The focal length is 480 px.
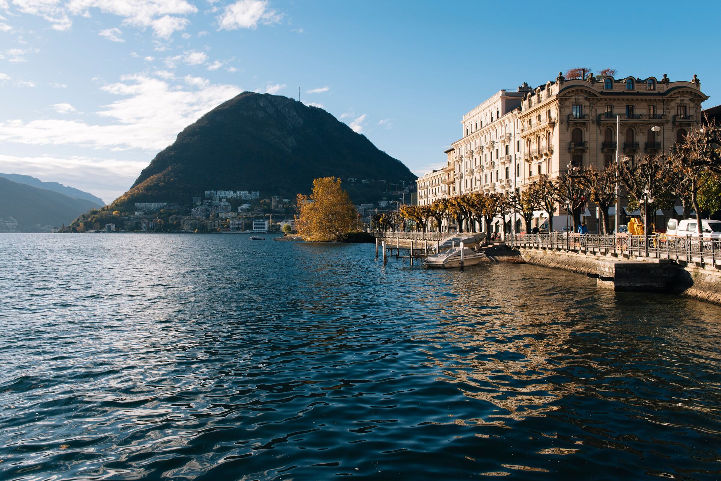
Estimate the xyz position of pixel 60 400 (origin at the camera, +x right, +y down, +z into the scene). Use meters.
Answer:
(-7.28, 3.88, 11.58)

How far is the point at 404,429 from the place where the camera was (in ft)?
31.3

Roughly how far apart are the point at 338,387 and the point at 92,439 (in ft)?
18.1

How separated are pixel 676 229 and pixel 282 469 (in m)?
45.3

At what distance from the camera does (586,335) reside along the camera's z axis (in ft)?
58.7

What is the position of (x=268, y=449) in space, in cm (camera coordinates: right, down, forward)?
(-168, 383, 875)

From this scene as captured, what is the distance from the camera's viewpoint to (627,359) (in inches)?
574

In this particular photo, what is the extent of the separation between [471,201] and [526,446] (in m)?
63.8

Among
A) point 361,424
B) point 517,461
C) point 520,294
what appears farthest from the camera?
point 520,294

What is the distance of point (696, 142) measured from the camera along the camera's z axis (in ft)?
95.7

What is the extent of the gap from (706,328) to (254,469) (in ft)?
61.7

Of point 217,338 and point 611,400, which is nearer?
point 611,400

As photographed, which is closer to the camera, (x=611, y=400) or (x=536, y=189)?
(x=611, y=400)

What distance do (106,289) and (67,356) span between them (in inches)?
853

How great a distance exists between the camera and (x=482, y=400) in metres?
11.2

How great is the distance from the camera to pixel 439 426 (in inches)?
381

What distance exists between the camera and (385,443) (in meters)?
8.90

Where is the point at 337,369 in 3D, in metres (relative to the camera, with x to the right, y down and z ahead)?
(-0.66, 3.75, 13.93)

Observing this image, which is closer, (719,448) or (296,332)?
(719,448)

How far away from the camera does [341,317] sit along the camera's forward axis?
73.0 feet

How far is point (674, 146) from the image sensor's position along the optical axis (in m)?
59.7

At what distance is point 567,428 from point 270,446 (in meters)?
5.87

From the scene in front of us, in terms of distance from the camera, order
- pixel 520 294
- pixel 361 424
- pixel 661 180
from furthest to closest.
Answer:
pixel 661 180, pixel 520 294, pixel 361 424
